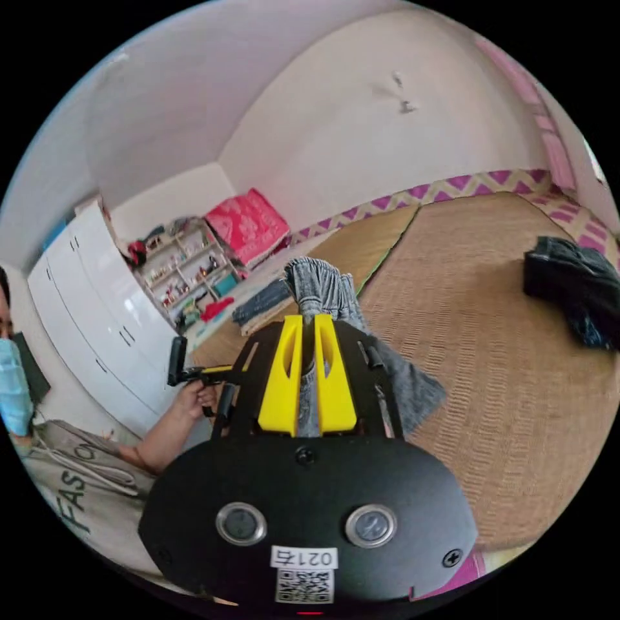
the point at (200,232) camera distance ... 2.92 metres
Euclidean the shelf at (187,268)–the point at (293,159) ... 2.57 metres
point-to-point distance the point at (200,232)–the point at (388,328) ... 3.73 metres
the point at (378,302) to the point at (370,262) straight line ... 0.46 metres
